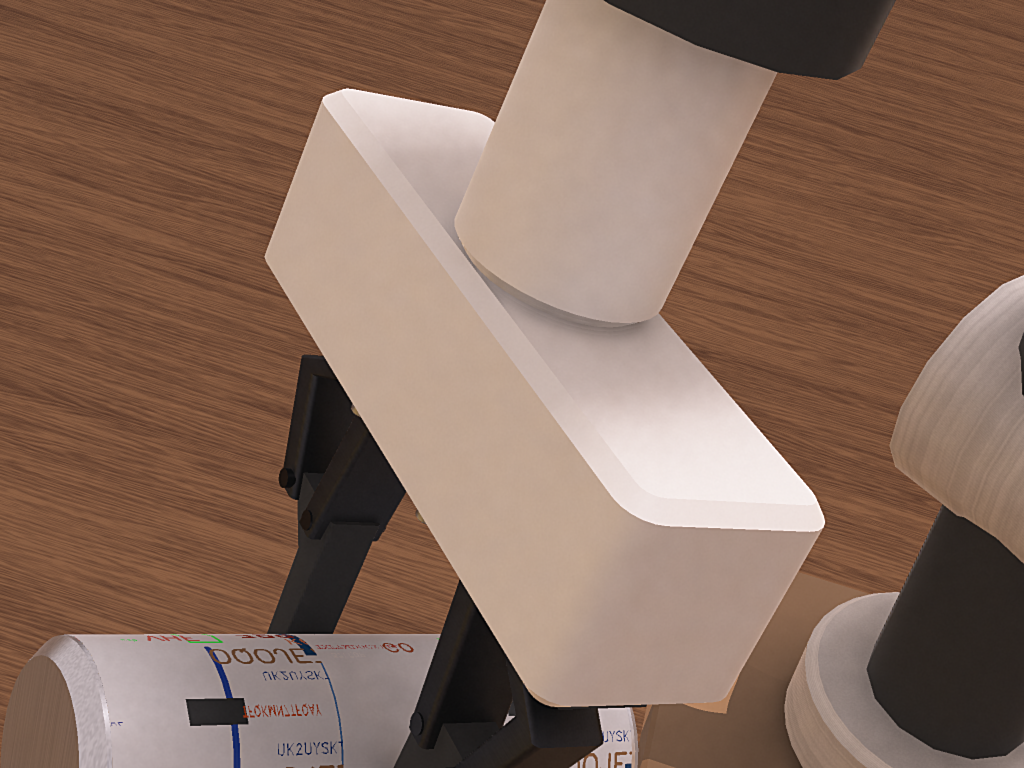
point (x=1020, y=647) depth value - 66 centimeters
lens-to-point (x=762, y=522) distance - 30 centimeters
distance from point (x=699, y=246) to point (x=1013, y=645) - 151 centimeters
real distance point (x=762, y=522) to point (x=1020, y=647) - 39 centimeters
